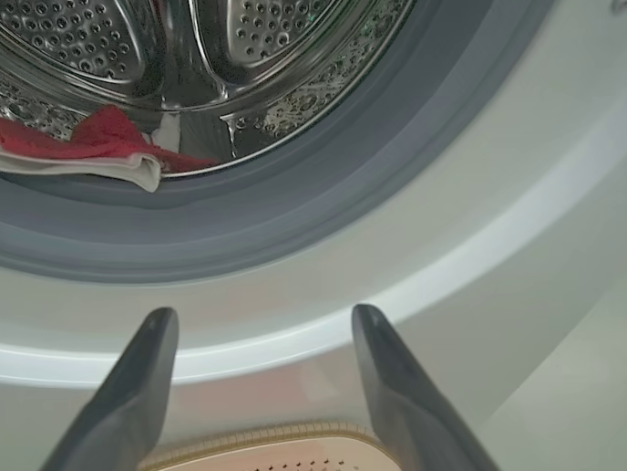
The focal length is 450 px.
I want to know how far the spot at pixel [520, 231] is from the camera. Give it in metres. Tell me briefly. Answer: The spot at pixel [520, 231] lies at roughly 0.210 metres from the camera.
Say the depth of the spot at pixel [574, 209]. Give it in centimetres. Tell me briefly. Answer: The depth of the spot at pixel [574, 209] is 20.3 centimetres.
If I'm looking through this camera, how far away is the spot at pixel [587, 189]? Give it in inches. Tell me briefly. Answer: From the viewpoint of this photo, the spot at pixel [587, 189] is 7.8 inches away.
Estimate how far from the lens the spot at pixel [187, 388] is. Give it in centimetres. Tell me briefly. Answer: The spot at pixel [187, 388] sits 23.9 centimetres from the camera.
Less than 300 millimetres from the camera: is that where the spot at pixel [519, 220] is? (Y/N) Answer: Y
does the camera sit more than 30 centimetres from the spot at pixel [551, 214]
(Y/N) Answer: N
